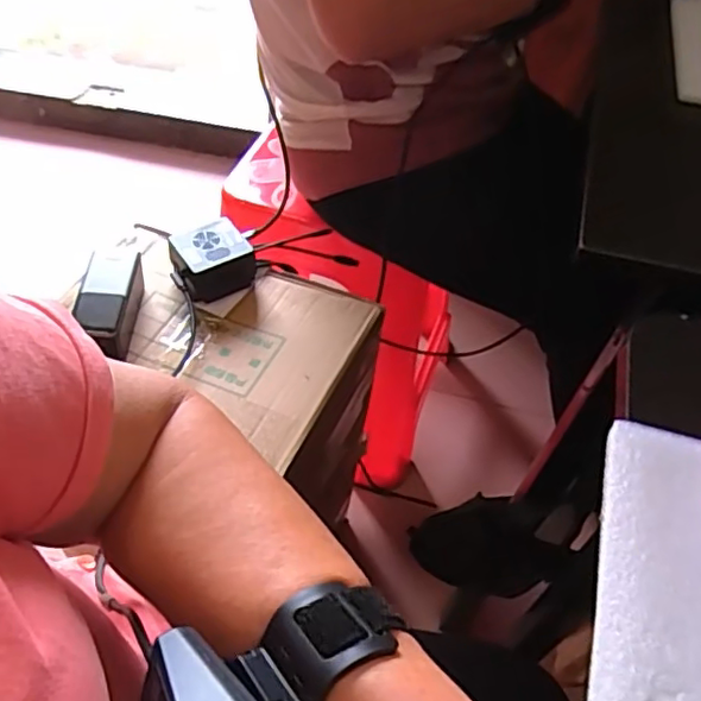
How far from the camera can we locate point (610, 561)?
11.86 inches

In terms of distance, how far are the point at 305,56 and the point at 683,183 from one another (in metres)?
0.388

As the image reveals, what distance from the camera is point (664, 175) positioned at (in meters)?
0.612

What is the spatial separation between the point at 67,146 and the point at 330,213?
1.261m

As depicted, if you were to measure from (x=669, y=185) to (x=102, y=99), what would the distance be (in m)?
1.559

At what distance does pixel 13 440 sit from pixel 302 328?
1.716ft

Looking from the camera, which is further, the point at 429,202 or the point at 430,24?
the point at 429,202

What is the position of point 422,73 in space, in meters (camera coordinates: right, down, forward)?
(0.068, -0.288, 0.756)

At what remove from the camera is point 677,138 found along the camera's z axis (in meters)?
0.593

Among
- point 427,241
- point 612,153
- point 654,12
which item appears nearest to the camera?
point 612,153

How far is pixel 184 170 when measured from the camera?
176.5 cm

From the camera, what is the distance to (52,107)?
5.726 feet

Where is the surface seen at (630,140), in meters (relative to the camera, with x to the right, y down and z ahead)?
(0.217, -0.165, 0.597)

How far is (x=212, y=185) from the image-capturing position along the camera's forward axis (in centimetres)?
176.7

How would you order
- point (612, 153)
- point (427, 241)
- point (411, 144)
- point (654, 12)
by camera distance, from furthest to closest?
1. point (427, 241)
2. point (411, 144)
3. point (654, 12)
4. point (612, 153)

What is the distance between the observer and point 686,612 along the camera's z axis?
28.8 cm

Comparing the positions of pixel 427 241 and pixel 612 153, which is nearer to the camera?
pixel 612 153

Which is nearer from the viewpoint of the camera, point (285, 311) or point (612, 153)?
point (612, 153)

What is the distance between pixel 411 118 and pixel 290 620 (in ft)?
2.023

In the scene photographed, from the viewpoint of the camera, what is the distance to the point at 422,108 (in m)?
0.742

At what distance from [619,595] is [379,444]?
2.822 ft

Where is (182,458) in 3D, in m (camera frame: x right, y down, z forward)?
(-0.078, 0.049, 0.301)

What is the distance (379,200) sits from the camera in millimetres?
810
